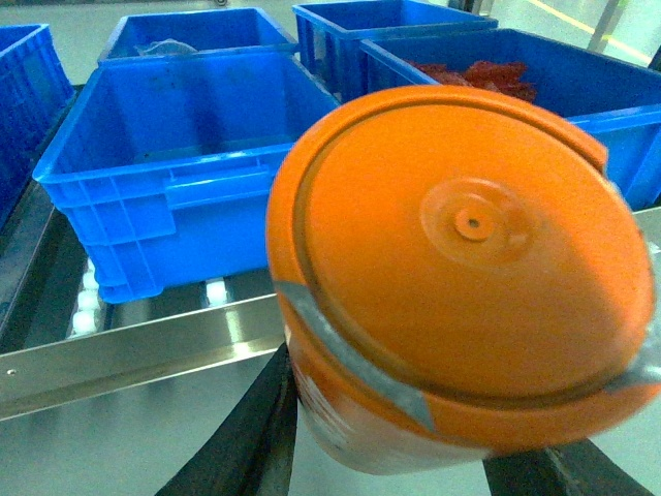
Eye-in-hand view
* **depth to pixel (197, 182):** 39 centimeters
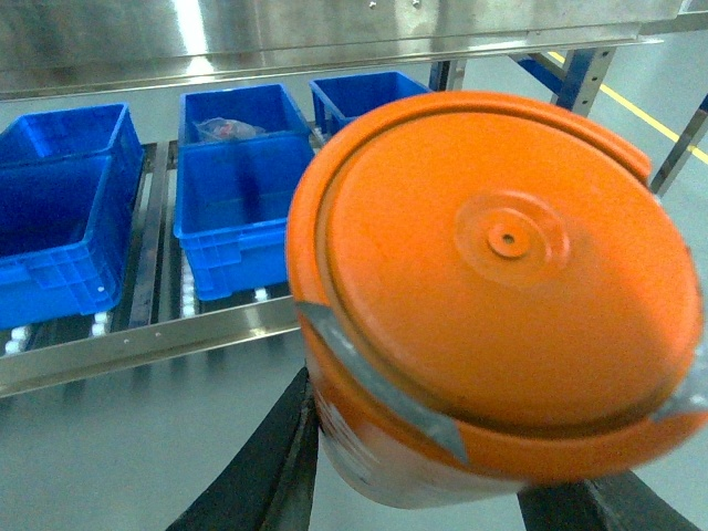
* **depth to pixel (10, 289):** 79 centimeters
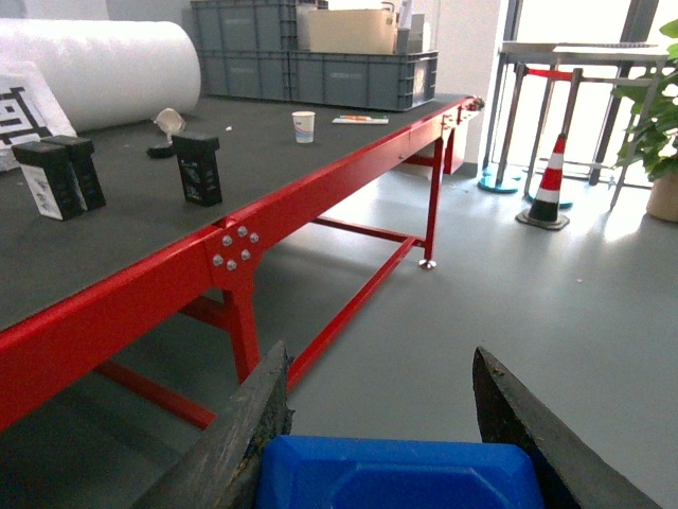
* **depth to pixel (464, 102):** 215 centimeters
